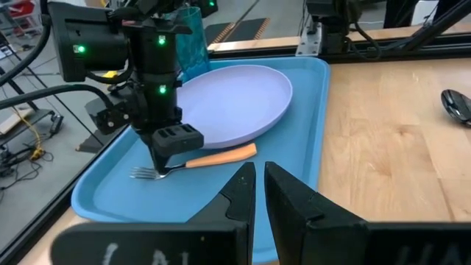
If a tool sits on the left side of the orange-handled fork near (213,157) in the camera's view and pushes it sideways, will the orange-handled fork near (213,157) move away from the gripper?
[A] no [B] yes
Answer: A
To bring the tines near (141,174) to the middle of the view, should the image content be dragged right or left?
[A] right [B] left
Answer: A
